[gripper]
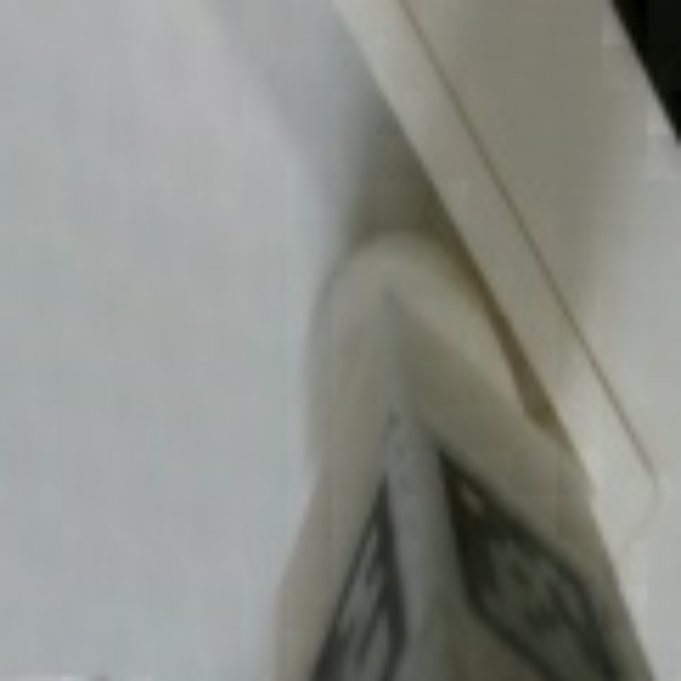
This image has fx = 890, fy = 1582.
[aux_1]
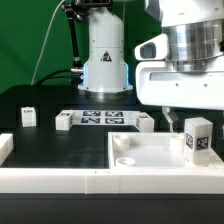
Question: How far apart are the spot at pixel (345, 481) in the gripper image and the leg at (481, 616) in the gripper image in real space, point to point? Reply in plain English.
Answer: 3.3 cm

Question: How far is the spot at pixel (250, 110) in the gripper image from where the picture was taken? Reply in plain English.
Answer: Depth: 14.8 cm.

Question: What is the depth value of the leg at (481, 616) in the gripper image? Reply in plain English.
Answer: 7.7 cm, roughly.

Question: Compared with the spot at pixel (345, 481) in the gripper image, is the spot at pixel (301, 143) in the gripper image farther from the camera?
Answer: Yep

